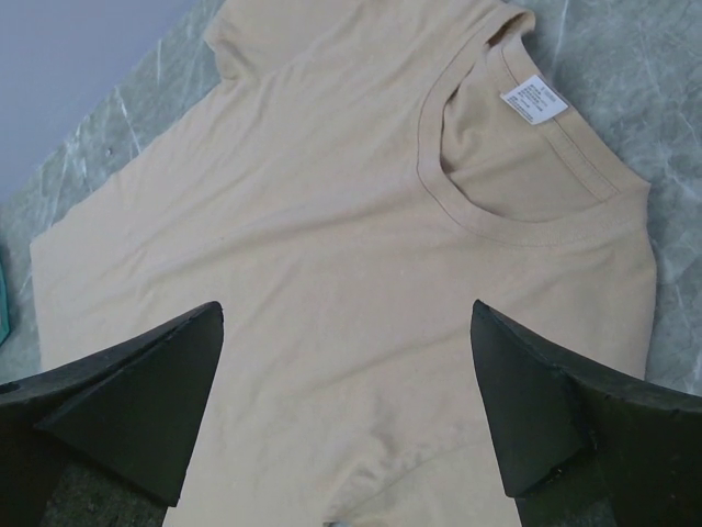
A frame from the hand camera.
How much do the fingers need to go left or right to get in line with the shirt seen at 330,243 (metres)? 0.020 m to the left.
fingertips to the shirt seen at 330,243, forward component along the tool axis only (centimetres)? 16.0 cm.
